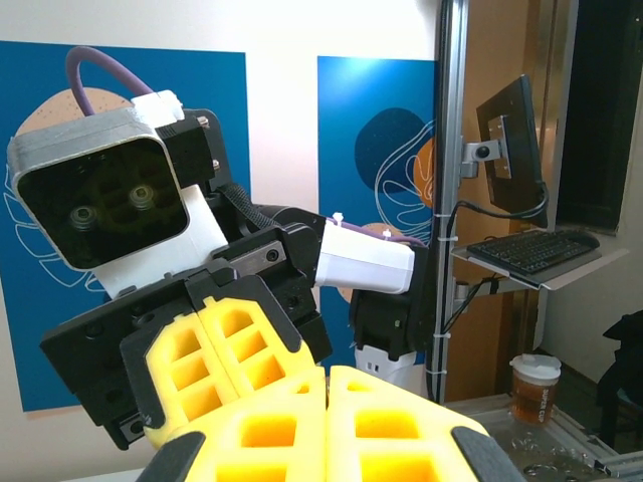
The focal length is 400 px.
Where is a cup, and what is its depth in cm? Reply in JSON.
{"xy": [537, 372], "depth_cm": 81.6}
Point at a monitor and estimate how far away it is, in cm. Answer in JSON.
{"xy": [505, 117], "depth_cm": 67.4}
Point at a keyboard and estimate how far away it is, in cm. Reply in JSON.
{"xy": [527, 253], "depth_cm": 75.0}
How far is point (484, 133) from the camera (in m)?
0.850
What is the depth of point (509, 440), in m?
0.787
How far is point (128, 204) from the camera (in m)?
0.127
